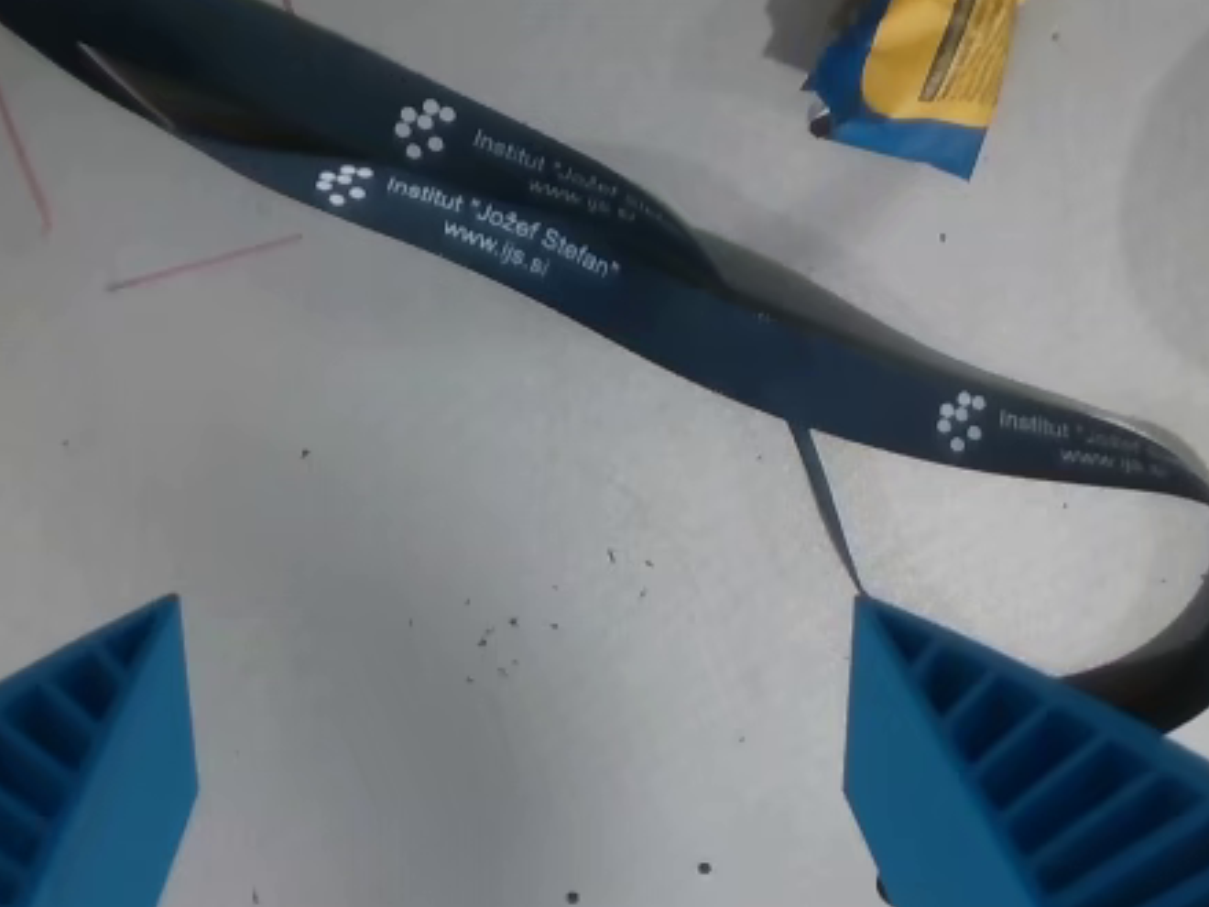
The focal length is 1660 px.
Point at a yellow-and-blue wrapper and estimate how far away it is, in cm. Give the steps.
Location: (908, 81)
Opposite edges: (863, 6), (1005, 60)
Size in the image = √((1005 - 863)² + (60 - 6)²) = 152 px
Real size ≈ 2.9 cm
Depth = focal length × real size / size in the image = 1660 × 2.9 / 152 = 31.7 cm
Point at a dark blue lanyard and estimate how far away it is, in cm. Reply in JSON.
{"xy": [295, 108], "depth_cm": 34.7}
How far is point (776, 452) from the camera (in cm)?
38.6
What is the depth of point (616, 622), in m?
0.404
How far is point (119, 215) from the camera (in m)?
0.362
